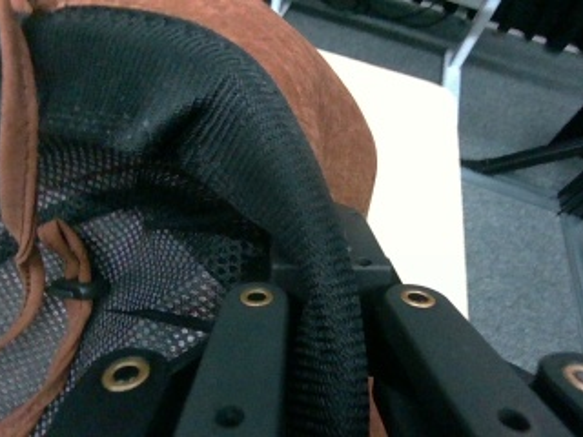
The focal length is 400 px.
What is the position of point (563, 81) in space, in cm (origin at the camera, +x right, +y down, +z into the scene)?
(119.0, -60.3, 177.4)

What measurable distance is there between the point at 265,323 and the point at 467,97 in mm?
1697

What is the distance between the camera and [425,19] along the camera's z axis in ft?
6.116

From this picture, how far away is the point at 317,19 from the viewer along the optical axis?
1.685m

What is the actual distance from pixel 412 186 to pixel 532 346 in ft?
2.862

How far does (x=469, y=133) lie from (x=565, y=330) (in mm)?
703

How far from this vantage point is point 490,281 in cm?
106.4

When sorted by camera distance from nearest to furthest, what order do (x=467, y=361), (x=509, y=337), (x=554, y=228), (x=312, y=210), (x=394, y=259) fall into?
(x=467, y=361) → (x=312, y=210) → (x=394, y=259) → (x=509, y=337) → (x=554, y=228)

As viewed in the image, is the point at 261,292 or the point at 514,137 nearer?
the point at 261,292

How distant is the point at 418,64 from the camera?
1.621 metres

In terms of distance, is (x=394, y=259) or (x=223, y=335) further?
(x=394, y=259)

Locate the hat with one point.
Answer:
(163, 164)

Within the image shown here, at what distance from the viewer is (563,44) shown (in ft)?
6.177

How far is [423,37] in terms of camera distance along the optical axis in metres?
1.764

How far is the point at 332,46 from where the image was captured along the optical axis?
62.17 inches

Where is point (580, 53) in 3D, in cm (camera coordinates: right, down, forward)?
(137.2, -78.6, 193.3)

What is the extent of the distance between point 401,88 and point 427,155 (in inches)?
3.77

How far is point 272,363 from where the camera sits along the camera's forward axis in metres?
0.057
